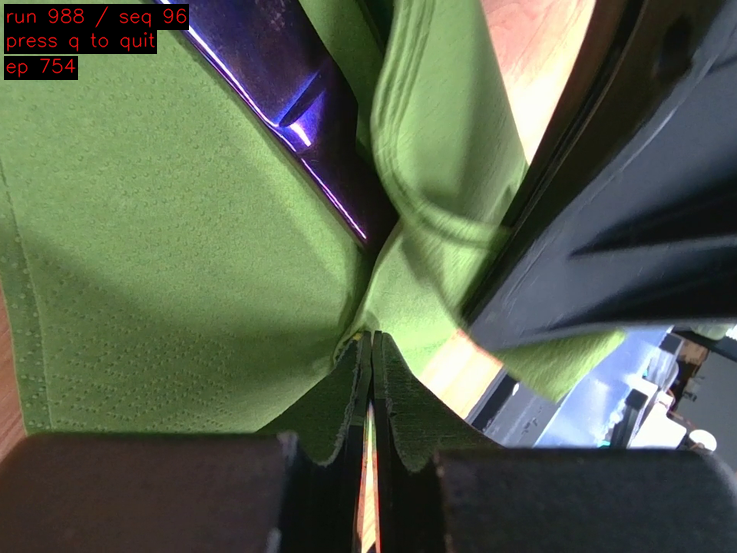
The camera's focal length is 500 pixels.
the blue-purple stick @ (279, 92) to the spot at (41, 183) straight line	1.6 inches
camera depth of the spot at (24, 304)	3.1 inches
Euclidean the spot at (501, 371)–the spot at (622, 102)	8.7 inches
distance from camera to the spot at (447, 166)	4.7 inches
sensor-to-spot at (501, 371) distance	11.1 inches
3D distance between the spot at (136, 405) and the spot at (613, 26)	4.5 inches
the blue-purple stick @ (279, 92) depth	3.6 inches
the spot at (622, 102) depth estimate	3.1 inches
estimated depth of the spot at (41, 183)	2.9 inches
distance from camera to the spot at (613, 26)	3.4 inches
